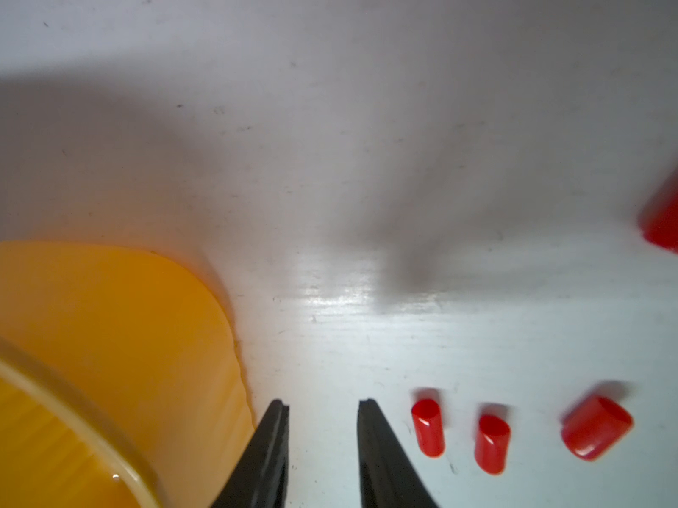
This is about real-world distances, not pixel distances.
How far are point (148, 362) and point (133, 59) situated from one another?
0.298ft

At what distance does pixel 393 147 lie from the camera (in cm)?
8.8

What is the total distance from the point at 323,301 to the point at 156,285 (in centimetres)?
6.4

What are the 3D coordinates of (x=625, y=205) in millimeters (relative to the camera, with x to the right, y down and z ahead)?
(78, -12, 85)

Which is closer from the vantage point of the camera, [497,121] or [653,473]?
[497,121]

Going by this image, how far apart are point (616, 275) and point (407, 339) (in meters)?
0.067

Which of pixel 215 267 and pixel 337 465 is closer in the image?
pixel 215 267

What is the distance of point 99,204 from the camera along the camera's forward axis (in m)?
0.114

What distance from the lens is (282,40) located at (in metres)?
0.080

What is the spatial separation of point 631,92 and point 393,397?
0.122 m

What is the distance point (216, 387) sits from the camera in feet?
0.356

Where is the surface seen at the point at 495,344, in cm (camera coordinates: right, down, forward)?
(5.7, 3.1, 11.0)

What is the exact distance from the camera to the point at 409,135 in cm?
8.6

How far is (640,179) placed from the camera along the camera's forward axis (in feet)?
0.268

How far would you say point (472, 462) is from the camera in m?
0.140

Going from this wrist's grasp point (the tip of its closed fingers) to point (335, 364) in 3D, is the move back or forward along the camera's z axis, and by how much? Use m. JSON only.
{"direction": "forward", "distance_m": 0.034}

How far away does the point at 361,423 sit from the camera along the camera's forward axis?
8.9cm

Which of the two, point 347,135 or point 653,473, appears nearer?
point 347,135

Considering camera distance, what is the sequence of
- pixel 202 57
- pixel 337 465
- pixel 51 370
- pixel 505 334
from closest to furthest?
1. pixel 51 370
2. pixel 202 57
3. pixel 505 334
4. pixel 337 465

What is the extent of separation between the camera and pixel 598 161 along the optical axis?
0.267ft

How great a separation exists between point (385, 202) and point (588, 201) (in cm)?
5.6

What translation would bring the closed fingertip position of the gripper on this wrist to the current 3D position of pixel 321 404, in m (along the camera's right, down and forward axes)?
(-0.002, 0.019, 0.047)

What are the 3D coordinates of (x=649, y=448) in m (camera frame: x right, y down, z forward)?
(0.117, 0.069, 0.118)

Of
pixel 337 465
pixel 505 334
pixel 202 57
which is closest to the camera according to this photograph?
pixel 202 57

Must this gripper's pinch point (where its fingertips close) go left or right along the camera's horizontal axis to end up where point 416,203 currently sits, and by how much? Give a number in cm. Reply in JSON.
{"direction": "right", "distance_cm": 3.1}

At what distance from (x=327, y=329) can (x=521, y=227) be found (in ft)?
0.253

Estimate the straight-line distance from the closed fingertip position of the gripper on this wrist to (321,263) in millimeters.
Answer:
49
